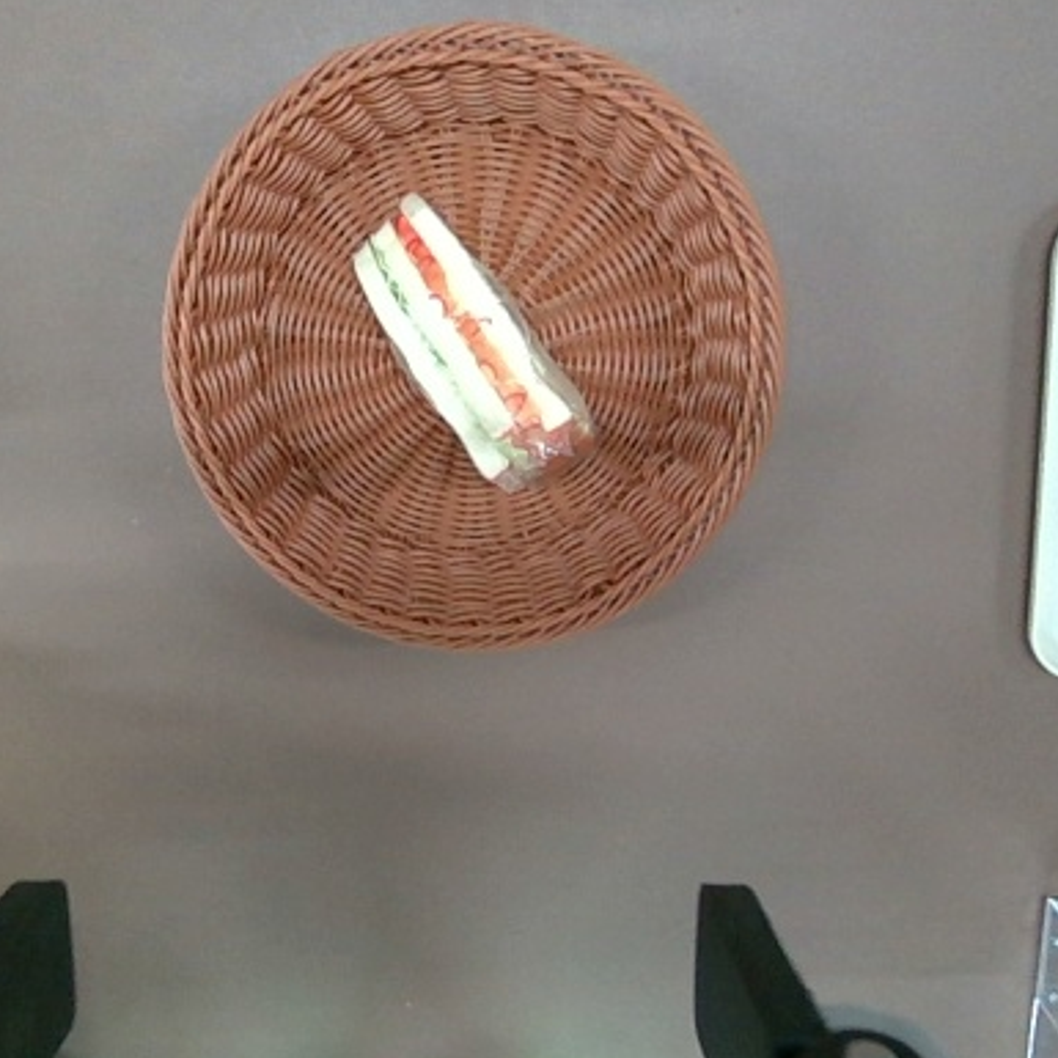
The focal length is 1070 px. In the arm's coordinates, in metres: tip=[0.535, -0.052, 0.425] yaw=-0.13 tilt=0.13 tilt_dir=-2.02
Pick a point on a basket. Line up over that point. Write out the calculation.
Basket: at (583, 185)
Going straight down, the gripper lands at: (474, 433)
Offset right in the picture ~ 0.055 m
Offset up in the picture ~ 0.123 m
Picture right, in the arm's axes = (cos(yaw), sin(yaw)) = (cos(-0.13), sin(-0.13)) = (0.992, -0.130)
Picture up, in the arm's axes = (-sin(yaw), cos(yaw)) = (0.130, 0.992)
Move = offset right * picture right + offset up * picture up = 0.055 * (0.992, -0.130) + 0.123 * (0.130, 0.992) = (0.071, 0.115) m
New position = tip + move = (0.535, -0.052) + (0.071, 0.115) = (0.606, 0.063) m
Distance to move = sqrt(0.071**2 + 0.115**2) = 0.135 m
Lined up before moving (within 0.02 m)? 0.135 >= 0.02, so no
